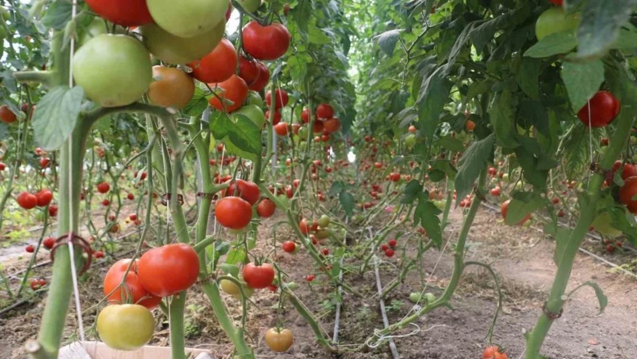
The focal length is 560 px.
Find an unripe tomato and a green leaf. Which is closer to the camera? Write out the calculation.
Unripe tomato: at (113, 69), depth ≈ 47.5 cm
Green leaf: at (432, 100), depth ≈ 95.8 cm
Depths: 47.5 < 95.8
Answer: unripe tomato
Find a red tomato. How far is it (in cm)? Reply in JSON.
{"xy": [168, 269], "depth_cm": 68.2}
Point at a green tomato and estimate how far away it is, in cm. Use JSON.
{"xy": [179, 45], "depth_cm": 52.7}
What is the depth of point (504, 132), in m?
0.953
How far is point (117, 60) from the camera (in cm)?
47.8
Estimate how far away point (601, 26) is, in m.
0.443
